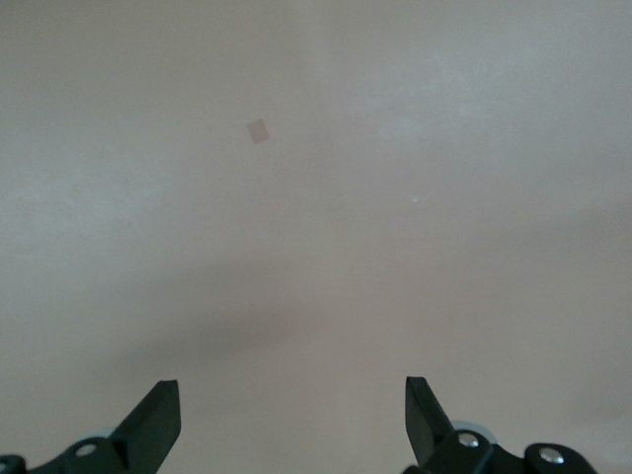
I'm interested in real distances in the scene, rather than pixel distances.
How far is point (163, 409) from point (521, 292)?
1.884ft

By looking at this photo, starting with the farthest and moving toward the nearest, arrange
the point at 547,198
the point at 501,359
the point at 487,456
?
the point at 501,359 → the point at 547,198 → the point at 487,456

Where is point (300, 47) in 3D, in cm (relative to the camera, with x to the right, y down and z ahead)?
(-2.5, -26.4, 51.9)

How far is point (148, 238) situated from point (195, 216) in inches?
3.07

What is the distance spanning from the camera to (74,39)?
0.517m

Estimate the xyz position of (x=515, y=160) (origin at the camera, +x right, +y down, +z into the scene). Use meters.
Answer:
(0.282, -0.116, 0.545)

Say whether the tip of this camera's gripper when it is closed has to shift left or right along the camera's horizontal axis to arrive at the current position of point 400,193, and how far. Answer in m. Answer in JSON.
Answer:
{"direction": "right", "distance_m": 0.128}

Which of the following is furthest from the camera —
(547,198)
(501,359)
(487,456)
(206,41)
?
(501,359)

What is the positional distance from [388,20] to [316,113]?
0.156 meters

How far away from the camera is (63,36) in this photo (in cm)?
51.6

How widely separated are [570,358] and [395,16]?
0.577 meters

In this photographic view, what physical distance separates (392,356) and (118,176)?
49.1cm

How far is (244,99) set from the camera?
1.739 ft

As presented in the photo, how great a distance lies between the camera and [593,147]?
54.2 centimetres

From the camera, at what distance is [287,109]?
53.2cm

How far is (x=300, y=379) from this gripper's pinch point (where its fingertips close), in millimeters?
466

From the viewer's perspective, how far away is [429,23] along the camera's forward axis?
20.24 inches

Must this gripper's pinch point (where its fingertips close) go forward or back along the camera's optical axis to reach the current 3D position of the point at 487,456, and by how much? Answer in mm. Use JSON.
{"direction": "back", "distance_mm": 67}

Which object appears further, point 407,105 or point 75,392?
point 75,392

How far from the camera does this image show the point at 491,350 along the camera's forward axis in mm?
595

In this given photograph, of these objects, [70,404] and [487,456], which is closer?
[487,456]

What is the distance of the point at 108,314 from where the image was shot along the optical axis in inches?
23.00

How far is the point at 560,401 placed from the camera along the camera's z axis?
0.611 meters

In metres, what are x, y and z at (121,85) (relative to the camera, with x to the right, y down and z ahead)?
(-0.274, -0.216, 0.527)

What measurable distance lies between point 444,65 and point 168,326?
55.4 centimetres

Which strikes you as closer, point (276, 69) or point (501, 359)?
point (276, 69)

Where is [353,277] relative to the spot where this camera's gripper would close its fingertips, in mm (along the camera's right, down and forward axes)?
(61, -7, 410)
